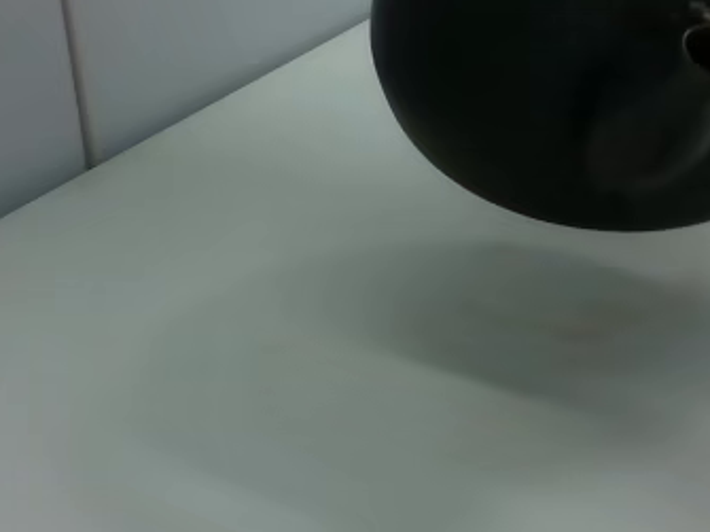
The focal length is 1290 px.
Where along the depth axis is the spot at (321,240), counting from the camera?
45.3cm
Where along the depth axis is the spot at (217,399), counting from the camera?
36.6cm
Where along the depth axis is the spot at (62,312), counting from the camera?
41.6cm
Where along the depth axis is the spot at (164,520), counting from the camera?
31.9cm
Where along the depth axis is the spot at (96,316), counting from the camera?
41.2cm
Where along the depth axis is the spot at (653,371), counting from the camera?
36.9cm
